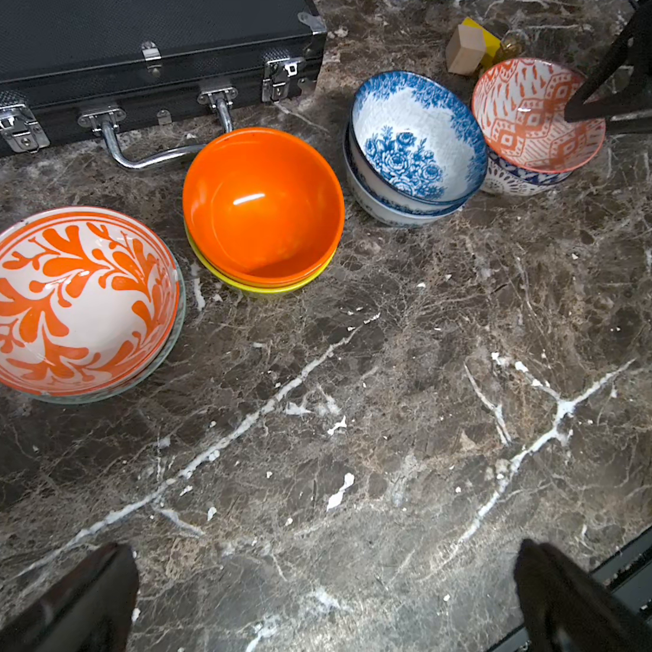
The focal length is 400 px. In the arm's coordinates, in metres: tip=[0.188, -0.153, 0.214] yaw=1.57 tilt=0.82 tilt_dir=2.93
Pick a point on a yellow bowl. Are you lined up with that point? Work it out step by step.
Yellow bowl: at (258, 286)
Where the gripper would land, going straight down: (264, 508)
Error right in the picture: about -0.014 m
Error up in the picture: about 0.132 m
Picture right, in the arm's axes = (cos(yaw), sin(yaw)) = (cos(1.57), sin(1.57)) = (0.001, 1.000)
Picture up, in the arm's axes = (-sin(yaw), cos(yaw)) = (-1.000, 0.001)
Move = error right * picture right + error up * picture up = -0.014 * (0.001, 1.000) + 0.132 * (-1.000, 0.001) = (-0.132, -0.014) m
Goal = tip + move = (0.188, -0.153) + (-0.132, -0.014) = (0.056, -0.167) m
Distance to move = sqrt((-0.132)^2 + (-0.014)^2) = 0.133 m
Lined up (within 0.02 m)? 0.133 >= 0.02, so no
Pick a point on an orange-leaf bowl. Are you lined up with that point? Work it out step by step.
Orange-leaf bowl: at (69, 300)
Where the gripper would land, going straight down: (264, 508)
Error right in the picture: about -0.138 m
Error up in the picture: about 0.126 m
Picture right, in the arm's axes = (cos(yaw), sin(yaw)) = (cos(1.57), sin(1.57)) = (0.001, 1.000)
Picture up, in the arm's axes = (-sin(yaw), cos(yaw)) = (-1.000, 0.001)
Move = error right * picture right + error up * picture up = -0.138 * (0.001, 1.000) + 0.126 * (-1.000, 0.001) = (-0.126, -0.138) m
Goal = tip + move = (0.188, -0.153) + (-0.126, -0.138) = (0.062, -0.291) m
Distance to move = sqrt((-0.126)^2 + (-0.138)^2) = 0.187 m
Lined up (within 0.02 m)? 0.187 >= 0.02, so no
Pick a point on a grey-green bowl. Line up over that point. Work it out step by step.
Grey-green bowl: at (171, 343)
Where the gripper would land, going straight down: (264, 508)
Error right in the picture: about -0.065 m
Error up in the picture: about 0.092 m
Picture right, in the arm's axes = (cos(yaw), sin(yaw)) = (cos(1.57), sin(1.57)) = (0.001, 1.000)
Picture up, in the arm's axes = (-sin(yaw), cos(yaw)) = (-1.000, 0.001)
Move = error right * picture right + error up * picture up = -0.065 * (0.001, 1.000) + 0.092 * (-1.000, 0.001) = (-0.092, -0.065) m
Goal = tip + move = (0.188, -0.153) + (-0.092, -0.065) = (0.096, -0.218) m
Distance to move = sqrt((-0.092)^2 + (-0.065)^2) = 0.113 m
Lined up before moving (within 0.02 m)? 0.113 >= 0.02, so no
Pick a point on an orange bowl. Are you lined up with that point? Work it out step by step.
Orange bowl: at (262, 200)
Where the gripper would land, going straight down: (264, 508)
Error right in the picture: about -0.013 m
Error up in the picture: about 0.210 m
Picture right, in the arm's axes = (cos(yaw), sin(yaw)) = (cos(1.57), sin(1.57)) = (0.001, 1.000)
Picture up, in the arm's axes = (-sin(yaw), cos(yaw)) = (-1.000, 0.001)
Move = error right * picture right + error up * picture up = -0.013 * (0.001, 1.000) + 0.210 * (-1.000, 0.001) = (-0.210, -0.013) m
Goal = tip + move = (0.188, -0.153) + (-0.210, -0.013) = (-0.022, -0.166) m
Distance to move = sqrt((-0.210)^2 + (-0.013)^2) = 0.210 m
Lined up (within 0.02 m)? 0.210 >= 0.02, so no
